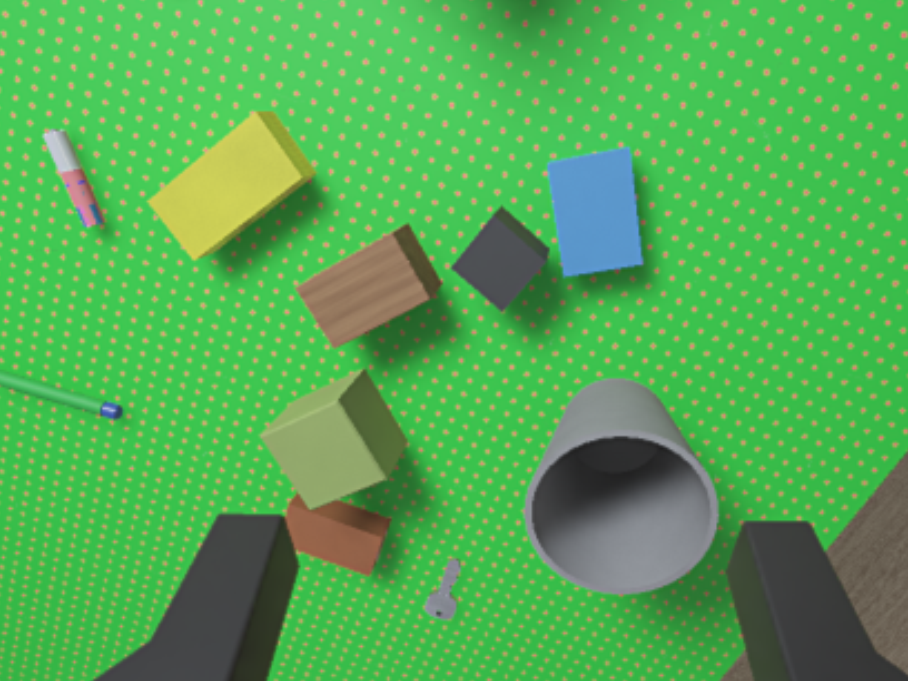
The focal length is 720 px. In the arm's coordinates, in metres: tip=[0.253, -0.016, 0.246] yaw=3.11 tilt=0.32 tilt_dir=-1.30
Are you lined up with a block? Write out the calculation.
Block: at (595, 212)
Where the gripper would land: (569, 242)
Error right in the image ≈ 0.011 m
Error up in the image ≈ 0.013 m
Image right, in the arm's axes = (cos(yaw), sin(yaw)) = (cos(3.11), sin(3.11)) = (-1.000, 0.032)
Image up, in the arm's axes = (-sin(yaw), cos(yaw)) = (-0.032, -1.000)
Move = error right × image right + error up × image up = 0.011 × (-1.000, 0.032) + 0.013 × (-0.032, -1.000) = (-0.011, -0.013) m
Target = tip + move = (0.253, -0.016) + (-0.011, -0.013) = (0.242, -0.029) m
Distance to move = √((-0.011)² + (-0.013)²) = 0.017 m
Lined up (within 0.02 m)? 0.017 < 0.02, so yes
